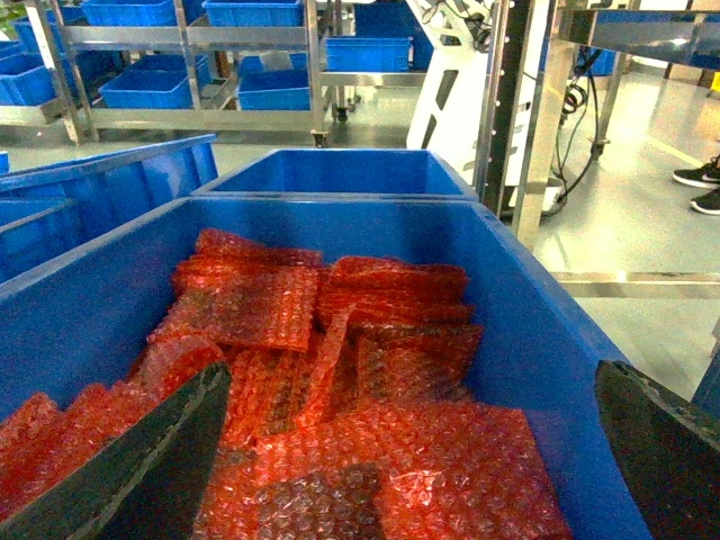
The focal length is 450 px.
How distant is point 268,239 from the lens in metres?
0.53

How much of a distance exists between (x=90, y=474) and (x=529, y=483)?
0.22m

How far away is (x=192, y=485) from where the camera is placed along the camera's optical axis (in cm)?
8.3

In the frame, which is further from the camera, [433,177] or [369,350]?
[433,177]

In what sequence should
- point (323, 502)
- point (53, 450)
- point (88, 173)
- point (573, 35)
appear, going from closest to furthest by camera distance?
1. point (323, 502)
2. point (53, 450)
3. point (88, 173)
4. point (573, 35)

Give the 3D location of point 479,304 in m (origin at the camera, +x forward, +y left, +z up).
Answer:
(0.422, -0.105, -0.024)

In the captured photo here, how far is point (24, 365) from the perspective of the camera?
0.878 feet

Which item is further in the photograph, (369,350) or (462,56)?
(462,56)

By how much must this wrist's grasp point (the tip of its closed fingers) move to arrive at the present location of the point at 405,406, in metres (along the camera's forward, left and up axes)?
(0.187, -0.015, -0.059)

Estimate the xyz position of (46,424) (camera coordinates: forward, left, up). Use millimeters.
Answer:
(261, 186, -85)

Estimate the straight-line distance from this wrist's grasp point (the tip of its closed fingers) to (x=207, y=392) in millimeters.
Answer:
42

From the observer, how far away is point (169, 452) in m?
0.07

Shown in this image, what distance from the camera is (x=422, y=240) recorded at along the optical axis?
1.745 feet

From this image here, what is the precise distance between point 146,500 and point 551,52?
0.79 metres

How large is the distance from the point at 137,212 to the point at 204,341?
0.43 metres

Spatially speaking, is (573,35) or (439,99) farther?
(439,99)

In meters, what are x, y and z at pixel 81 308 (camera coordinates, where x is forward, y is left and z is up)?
(0.322, 0.205, -0.021)

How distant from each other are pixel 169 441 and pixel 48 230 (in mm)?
519

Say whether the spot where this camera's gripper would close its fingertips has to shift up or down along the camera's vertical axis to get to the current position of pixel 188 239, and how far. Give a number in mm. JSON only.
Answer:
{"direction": "up", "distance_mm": 67}

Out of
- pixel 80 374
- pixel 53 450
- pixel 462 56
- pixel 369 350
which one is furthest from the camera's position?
pixel 462 56

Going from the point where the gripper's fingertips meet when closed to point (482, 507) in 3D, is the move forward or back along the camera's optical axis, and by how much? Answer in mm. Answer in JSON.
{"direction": "forward", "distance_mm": 117}

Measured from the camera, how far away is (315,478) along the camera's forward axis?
0.774ft

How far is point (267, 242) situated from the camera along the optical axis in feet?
1.74

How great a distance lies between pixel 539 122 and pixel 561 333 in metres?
0.59

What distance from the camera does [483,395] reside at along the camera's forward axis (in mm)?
389

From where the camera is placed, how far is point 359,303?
413mm

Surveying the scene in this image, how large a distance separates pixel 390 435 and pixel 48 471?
18.4cm
